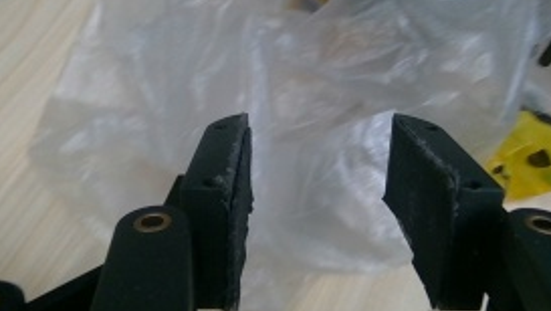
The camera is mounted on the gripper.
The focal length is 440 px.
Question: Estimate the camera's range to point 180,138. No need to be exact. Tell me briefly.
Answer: Roughly 9in from the viewpoint.

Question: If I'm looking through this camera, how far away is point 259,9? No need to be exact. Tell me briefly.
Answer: Approximately 9in.

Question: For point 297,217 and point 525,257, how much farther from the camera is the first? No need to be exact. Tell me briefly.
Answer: Depth difference is 5in.

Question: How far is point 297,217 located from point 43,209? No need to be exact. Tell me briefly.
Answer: They're about 5in apart.

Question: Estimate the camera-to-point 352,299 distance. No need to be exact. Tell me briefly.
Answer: It's about 8in away.

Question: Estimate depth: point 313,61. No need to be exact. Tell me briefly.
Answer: Looks like 8in.

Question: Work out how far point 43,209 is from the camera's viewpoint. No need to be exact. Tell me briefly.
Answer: The depth is 8in.

